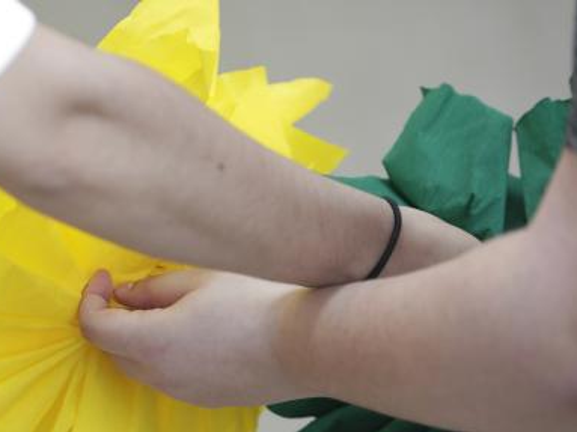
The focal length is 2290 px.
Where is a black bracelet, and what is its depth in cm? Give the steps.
Pixel: (390, 241)
Edge pixels: (377, 276), (396, 203)
Size in the image = sqrt((396 - 377)**2 + (276 - 203)**2) = 75 px
True size ~ 5.1 cm
Distance = focal length * true size / size in the image = 2290 * 5.1 / 75 = 155.7 cm
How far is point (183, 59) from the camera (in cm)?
170.2
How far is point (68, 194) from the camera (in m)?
1.352
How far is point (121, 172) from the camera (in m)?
1.361
